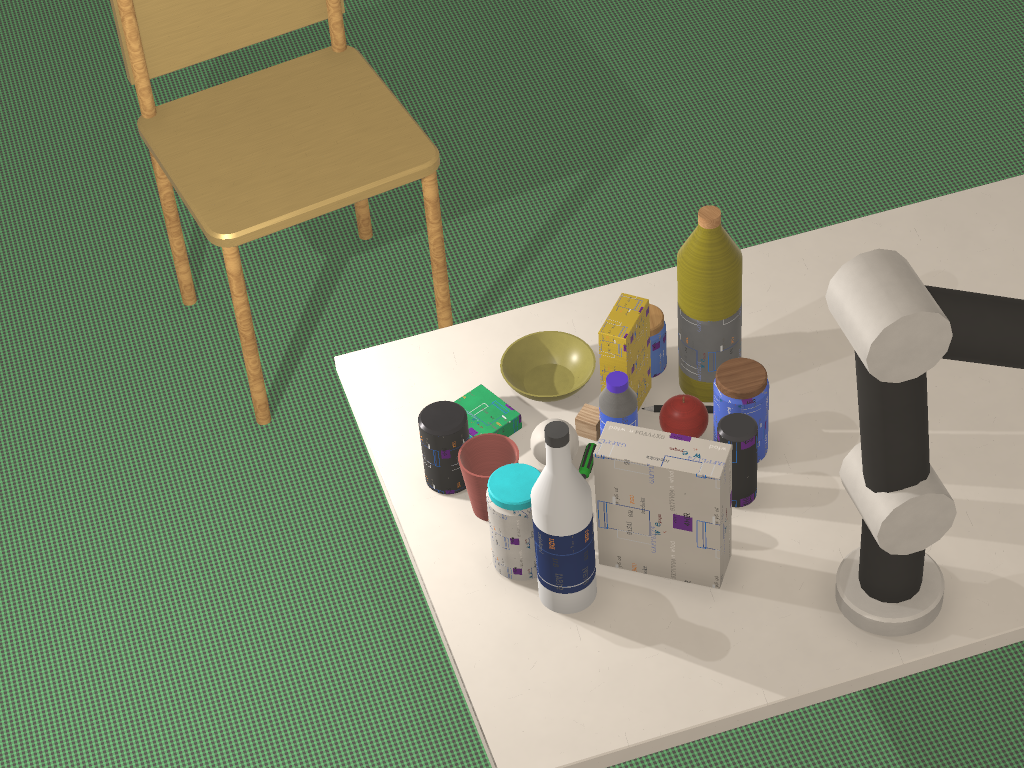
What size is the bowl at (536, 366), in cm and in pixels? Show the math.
Actual size: about 13.3 cm
Opposite edges: (500, 366), (594, 366)
Size in pixels = 594 - 500 = 94 px
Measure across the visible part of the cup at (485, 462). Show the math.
Actual size: about 9.3 cm
Opposite edges: (469, 495), (500, 434)
Size in pixels = sqrt((500 - 469)^2 + (495 - 434)^2) = 68 px
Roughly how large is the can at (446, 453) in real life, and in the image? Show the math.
Actual size: about 13.2 cm
Opposite edges: (440, 401), (451, 493)
Size in pixels = sqrt((451 - 440)^2 + (493 - 401)^2) = 93 px
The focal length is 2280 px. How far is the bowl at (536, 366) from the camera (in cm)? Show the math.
Distance from the camera = focal length * actual size / size in pixels = 2280 * 13.3 / 94 = 322.6 cm
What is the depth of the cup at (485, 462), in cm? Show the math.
Distance from the camera = focal length * actual size / size in pixels = 2280 * 9.3 / 68 = 311.8 cm
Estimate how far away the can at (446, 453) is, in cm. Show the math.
Distance from the camera = focal length * actual size / size in pixels = 2280 * 13.2 / 93 = 323.6 cm
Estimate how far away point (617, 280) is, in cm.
442.3
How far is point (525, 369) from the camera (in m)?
3.255
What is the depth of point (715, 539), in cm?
288.4
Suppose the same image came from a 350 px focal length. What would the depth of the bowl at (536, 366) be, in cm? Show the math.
Distance from the camera = focal length * actual size / size in pixels = 350 * 13.3 / 94 = 49.5 cm
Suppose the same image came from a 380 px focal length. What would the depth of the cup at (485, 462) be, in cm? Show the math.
Distance from the camera = focal length * actual size / size in pixels = 380 * 9.3 / 68 = 52.0 cm
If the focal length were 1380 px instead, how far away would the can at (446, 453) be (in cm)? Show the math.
Distance from the camera = focal length * actual size / size in pixels = 1380 * 13.2 / 93 = 195.9 cm
